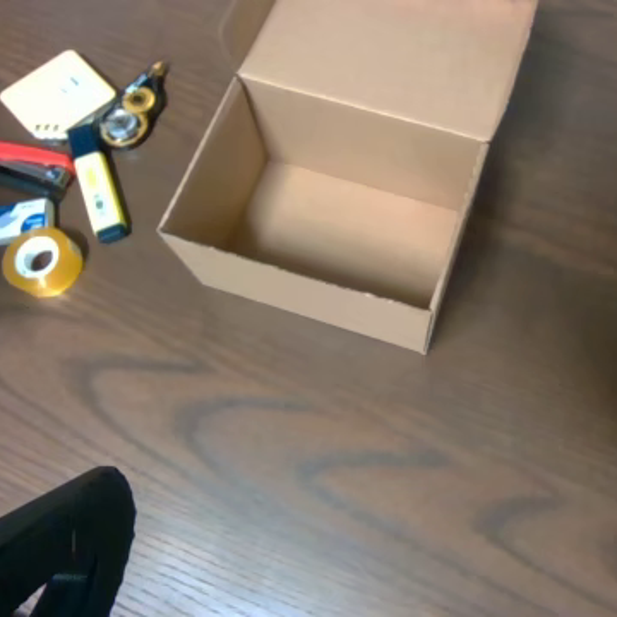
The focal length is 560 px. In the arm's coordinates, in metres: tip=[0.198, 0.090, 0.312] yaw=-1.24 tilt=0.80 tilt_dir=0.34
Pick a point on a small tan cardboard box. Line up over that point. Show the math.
Small tan cardboard box: at (316, 216)
Where the gripper would land: (396, 518)
Offset right in the picture ≈ -0.070 m
Offset up in the picture ≈ 0.241 m
Picture right, in the arm's axes = (cos(yaw), sin(yaw)) = (cos(-1.24), sin(-1.24)) = (0.325, -0.946)
Picture up, in the arm's axes = (-sin(yaw), cos(yaw)) = (0.946, 0.325)
Move = offset right × picture right + offset up × picture up = -0.070 × (0.325, -0.946) + 0.241 × (0.946, 0.325) = (0.205, 0.145) m
New position = tip + move = (0.198, 0.090) + (0.205, 0.145) = (0.403, 0.235) m
Length of the move = √(0.205² + 0.145²) = 0.251 m
Lined up before the move (within 0.02 m)? 0.251 ≥ 0.02, so no
